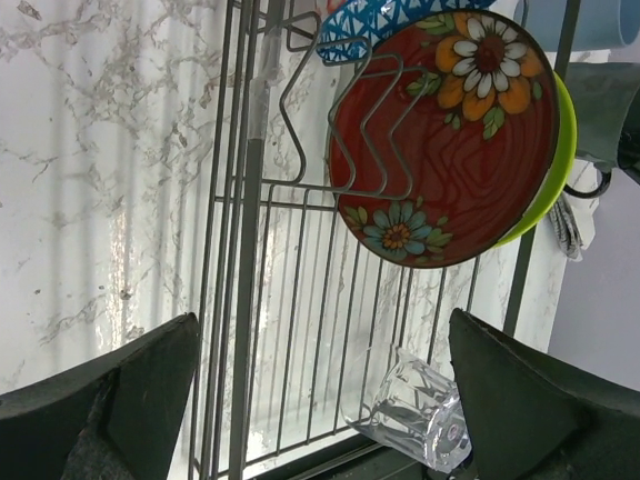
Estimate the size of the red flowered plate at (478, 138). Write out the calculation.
Physical size ~ 15.6 cm
Edge pixels: (372, 250), (518, 26)
Apparent size = sqrt((518 - 372)**2 + (250 - 26)**2) = 267 px
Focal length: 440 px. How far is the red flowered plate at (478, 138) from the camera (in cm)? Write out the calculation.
Depth = focal length * physical size / apparent size = 440 * 15.6 / 267 = 25.7 cm
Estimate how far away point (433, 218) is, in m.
0.28
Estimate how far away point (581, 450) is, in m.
0.07
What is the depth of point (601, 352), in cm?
73.8
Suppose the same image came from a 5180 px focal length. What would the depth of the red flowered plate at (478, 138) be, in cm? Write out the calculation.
Depth = focal length * physical size / apparent size = 5180 * 15.6 / 267 = 302.7 cm
